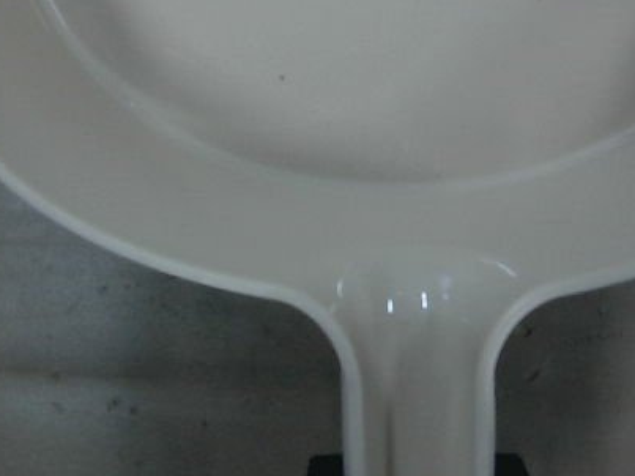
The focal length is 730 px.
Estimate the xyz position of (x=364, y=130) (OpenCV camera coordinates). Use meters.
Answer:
(0.013, -0.030, 0.200)

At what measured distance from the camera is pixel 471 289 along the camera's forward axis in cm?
14.9

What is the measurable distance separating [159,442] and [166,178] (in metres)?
0.090

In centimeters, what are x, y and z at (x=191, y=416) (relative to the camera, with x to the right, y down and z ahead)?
(-3.9, 5.5, 22.9)

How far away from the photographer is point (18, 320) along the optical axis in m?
0.225

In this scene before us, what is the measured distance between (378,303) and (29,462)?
14.7 cm

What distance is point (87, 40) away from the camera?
20.0 cm

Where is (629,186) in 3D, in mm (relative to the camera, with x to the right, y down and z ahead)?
(74, -12, 169)

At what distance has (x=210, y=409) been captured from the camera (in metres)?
0.228

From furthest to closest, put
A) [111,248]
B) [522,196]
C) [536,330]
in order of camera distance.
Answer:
1. [536,330]
2. [522,196]
3. [111,248]

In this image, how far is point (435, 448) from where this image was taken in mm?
143

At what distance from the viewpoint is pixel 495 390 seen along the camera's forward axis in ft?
0.715

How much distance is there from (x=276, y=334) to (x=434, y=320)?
0.081 m

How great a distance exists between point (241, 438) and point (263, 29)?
12.3 centimetres

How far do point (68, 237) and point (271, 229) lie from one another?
74mm

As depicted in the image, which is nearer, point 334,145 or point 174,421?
point 334,145

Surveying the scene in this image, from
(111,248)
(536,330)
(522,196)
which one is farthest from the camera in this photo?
(536,330)

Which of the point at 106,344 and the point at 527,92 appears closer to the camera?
the point at 527,92

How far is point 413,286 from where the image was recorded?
0.153 meters

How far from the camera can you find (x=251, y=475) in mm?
232

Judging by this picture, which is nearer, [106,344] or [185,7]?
[185,7]

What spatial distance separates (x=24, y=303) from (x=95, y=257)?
2.7cm

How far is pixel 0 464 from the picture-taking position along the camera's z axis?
0.783 feet
